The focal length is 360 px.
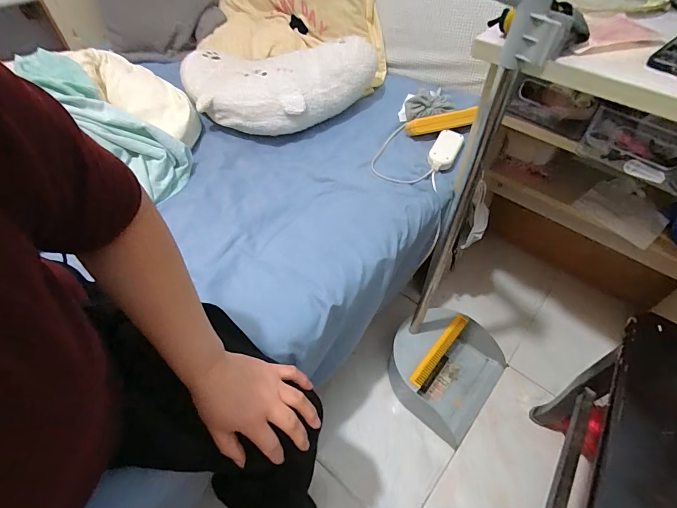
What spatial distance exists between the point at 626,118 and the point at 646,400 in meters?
0.482

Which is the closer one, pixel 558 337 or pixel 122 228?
pixel 122 228

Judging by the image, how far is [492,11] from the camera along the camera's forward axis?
73.9cm

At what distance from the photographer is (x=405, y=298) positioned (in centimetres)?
112.8

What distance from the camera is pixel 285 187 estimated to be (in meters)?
0.807

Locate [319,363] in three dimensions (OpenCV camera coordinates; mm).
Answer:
(-36, 208, 685)

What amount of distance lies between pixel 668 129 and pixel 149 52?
4.328ft

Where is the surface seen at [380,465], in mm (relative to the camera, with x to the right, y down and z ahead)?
(100, 501, 855)

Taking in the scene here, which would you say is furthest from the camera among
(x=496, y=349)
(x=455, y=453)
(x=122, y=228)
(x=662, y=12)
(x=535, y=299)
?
(x=535, y=299)

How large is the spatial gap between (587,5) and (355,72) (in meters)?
0.472

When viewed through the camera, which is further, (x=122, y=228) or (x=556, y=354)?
(x=556, y=354)

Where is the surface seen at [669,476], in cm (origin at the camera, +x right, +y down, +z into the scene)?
(51.0, 34.2, 55.5)

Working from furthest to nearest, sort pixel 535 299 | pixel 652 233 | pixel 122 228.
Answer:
pixel 535 299, pixel 652 233, pixel 122 228

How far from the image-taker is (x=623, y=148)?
1.721 ft

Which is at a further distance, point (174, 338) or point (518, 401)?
point (518, 401)

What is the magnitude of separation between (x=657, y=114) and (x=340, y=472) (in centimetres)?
86.5

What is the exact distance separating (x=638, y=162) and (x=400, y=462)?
0.770 metres

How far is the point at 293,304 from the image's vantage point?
0.609 m

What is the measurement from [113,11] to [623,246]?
161.0 cm

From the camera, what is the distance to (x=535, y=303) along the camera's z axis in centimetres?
114.1

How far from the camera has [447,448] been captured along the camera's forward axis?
0.876 m

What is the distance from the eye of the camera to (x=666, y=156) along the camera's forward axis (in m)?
0.498

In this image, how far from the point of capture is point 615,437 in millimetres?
639
